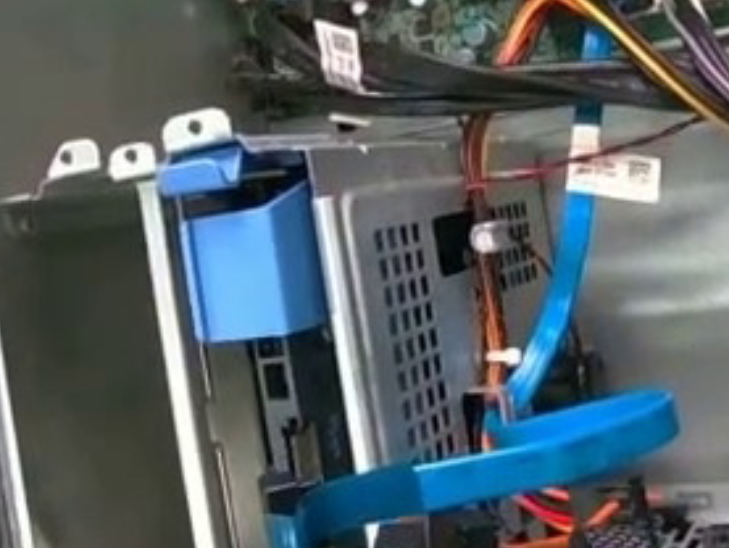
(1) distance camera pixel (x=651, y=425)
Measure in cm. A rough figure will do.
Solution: 19
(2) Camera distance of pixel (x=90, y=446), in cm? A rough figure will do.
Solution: 28
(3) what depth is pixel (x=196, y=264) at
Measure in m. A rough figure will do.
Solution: 0.22
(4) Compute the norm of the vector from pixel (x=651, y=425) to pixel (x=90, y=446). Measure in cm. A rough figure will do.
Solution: 15
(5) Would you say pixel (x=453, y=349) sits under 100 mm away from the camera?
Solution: No
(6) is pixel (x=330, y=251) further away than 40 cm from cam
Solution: No
